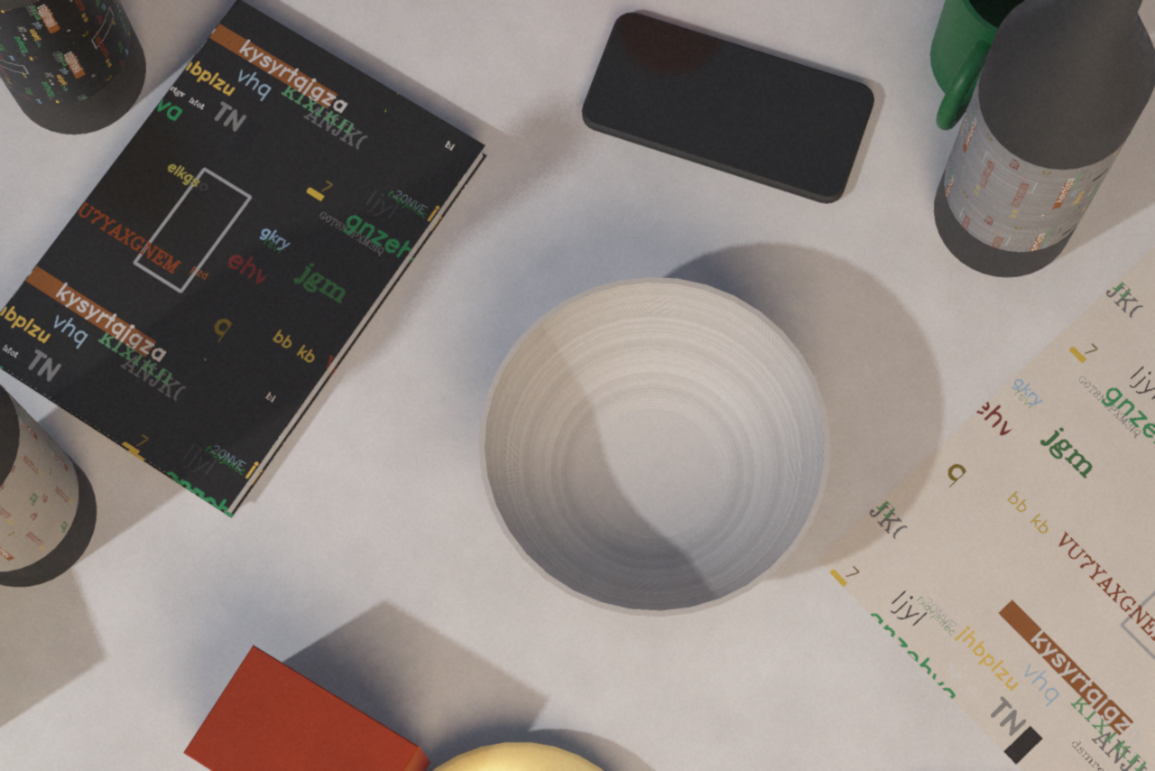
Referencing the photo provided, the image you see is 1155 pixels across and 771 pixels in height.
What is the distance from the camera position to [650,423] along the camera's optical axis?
111.8 cm

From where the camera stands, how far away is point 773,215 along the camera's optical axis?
1.155 meters

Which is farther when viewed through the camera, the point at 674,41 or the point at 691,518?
the point at 674,41

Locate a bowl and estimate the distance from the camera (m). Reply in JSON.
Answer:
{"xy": [654, 447], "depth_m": 1.114}

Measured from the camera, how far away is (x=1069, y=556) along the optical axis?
1.097m

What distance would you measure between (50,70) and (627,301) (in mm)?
322

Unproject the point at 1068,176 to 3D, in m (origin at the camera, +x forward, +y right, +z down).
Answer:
(1.007, 0.233, -0.099)

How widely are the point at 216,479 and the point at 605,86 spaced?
0.993ft

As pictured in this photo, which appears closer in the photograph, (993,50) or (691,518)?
(993,50)

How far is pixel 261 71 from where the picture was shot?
1169 mm

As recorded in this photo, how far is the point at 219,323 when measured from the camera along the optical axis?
3.697ft

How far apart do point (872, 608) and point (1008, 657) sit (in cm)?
7.3

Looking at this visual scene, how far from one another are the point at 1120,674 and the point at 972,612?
3.15 inches

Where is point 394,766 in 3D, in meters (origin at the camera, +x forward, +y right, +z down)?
(1.007, -0.087, 0.181)

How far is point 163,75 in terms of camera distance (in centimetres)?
118.6

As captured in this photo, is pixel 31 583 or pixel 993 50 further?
pixel 31 583

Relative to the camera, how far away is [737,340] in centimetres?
109.6

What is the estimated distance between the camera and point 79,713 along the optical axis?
108.3 cm
